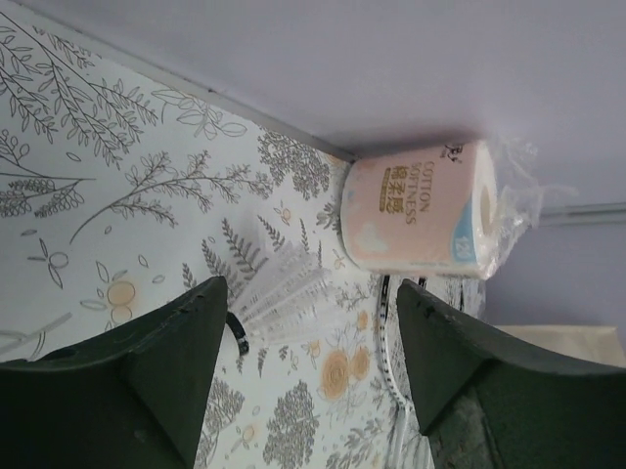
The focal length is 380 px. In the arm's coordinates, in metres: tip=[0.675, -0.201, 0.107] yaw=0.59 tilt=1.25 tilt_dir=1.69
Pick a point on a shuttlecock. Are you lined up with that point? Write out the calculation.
Shuttlecock: at (264, 312)
Going straight down, the gripper lands at: (178, 286)
Gap right in the image ≈ 0.060 m
Gap up in the image ≈ -0.015 m
Image right, in the arm's axes = (cos(yaw), sin(yaw)) = (cos(0.59), sin(0.59)) = (0.831, 0.556)
Image up, in the arm's axes = (-sin(yaw), cos(yaw)) = (-0.556, 0.831)
Move = gap right × image right + gap up × image up = 0.060 × (0.831, 0.556) + (-0.015) × (-0.556, 0.831) = (0.058, 0.021) m
Goal = tip + move = (0.675, -0.201) + (0.058, 0.021) = (0.733, -0.180) m
Distance to move = √(0.058² + 0.021²) = 0.062 m
Lined up (within 0.02 m)? 0.062 ≥ 0.02, so no
